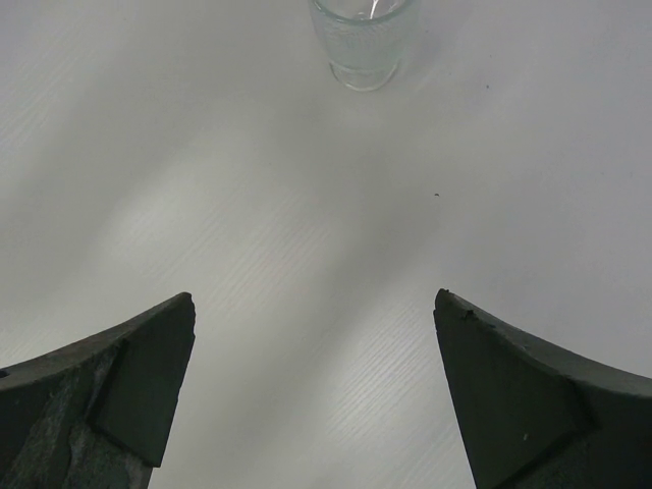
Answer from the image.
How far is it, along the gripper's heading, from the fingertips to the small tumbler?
Roughly 5.9 inches
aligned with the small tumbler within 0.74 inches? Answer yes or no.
No
